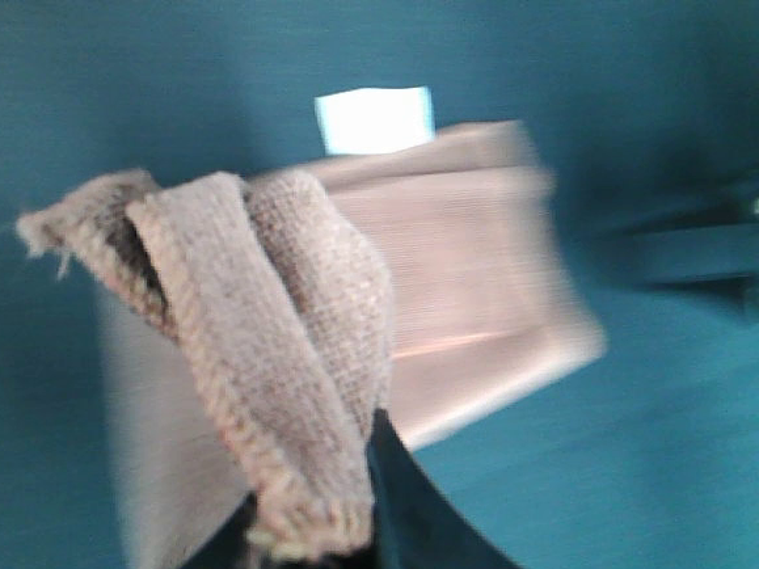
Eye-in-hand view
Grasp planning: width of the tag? The tag has a width of 0.030 m.
